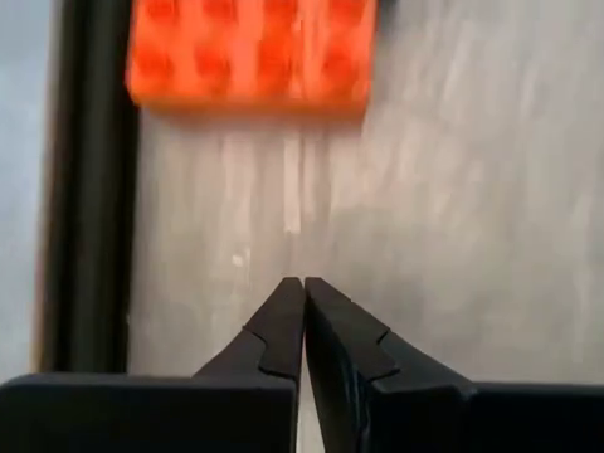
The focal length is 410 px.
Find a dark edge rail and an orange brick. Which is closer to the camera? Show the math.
Dark edge rail: pixel (93, 189), depth: about 12.2 cm
Orange brick: pixel (251, 53), depth: about 10.0 cm
Depths: 10.0 < 12.2
Closer to the camera: orange brick
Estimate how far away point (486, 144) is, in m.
0.107
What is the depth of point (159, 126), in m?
0.126
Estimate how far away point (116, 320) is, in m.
0.124
